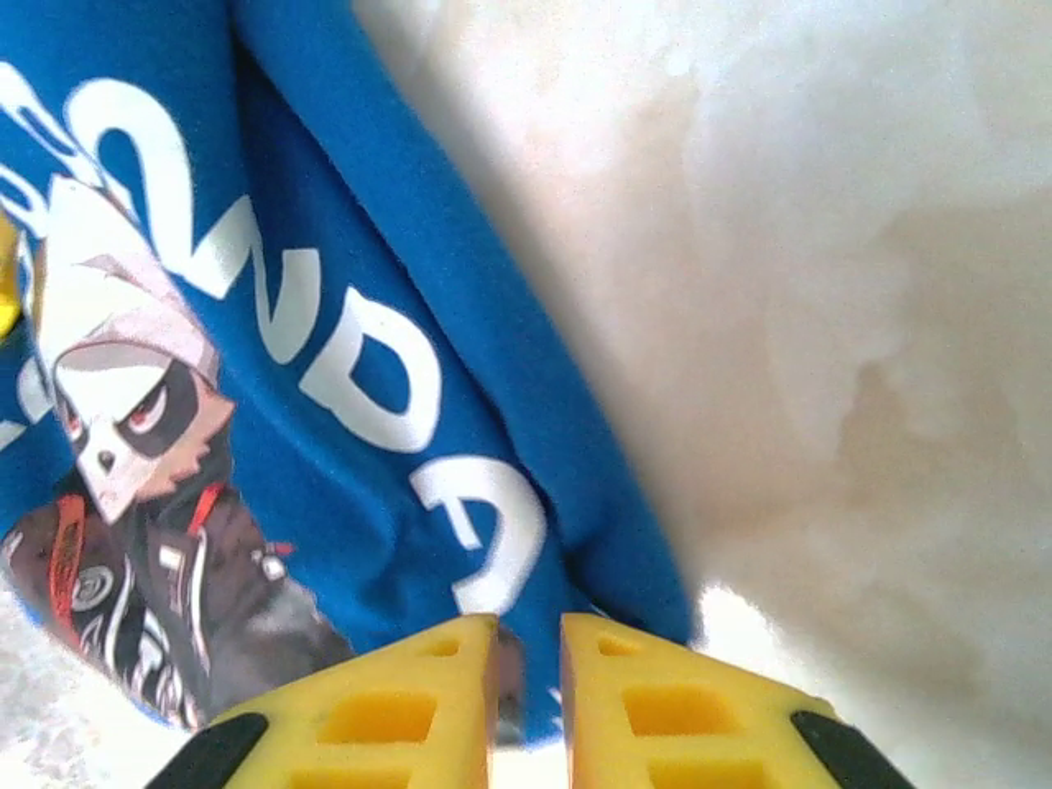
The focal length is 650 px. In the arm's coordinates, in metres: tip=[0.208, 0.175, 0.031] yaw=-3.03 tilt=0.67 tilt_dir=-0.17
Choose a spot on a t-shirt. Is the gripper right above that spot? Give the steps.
T-shirt: at (304, 434)
Spot straight below the gripper: (552, 627)
Offset right in the image ≈ -0.045 m
Offset up in the image ≈ 0.024 m
Image right, in the arm's axes = (cos(yaw), sin(yaw)) = (cos(-3.03), sin(-3.03)) = (-0.994, -0.111)
Image up, in the arm's axes = (-sin(yaw), cos(yaw)) = (0.111, -0.994)
Move = offset right × image right + offset up × image up = -0.045 × (-0.994, -0.111) + 0.024 × (0.111, -0.994) = (0.047, -0.019) m
Goal = tip + move = (0.208, 0.175) + (0.047, -0.019) = (0.255, 0.156) m
Distance to move = √(0.047² + (-0.019)²) = 0.051 m
Lined up (within 0.02 m)? 0.051 ≥ 0.02, so no
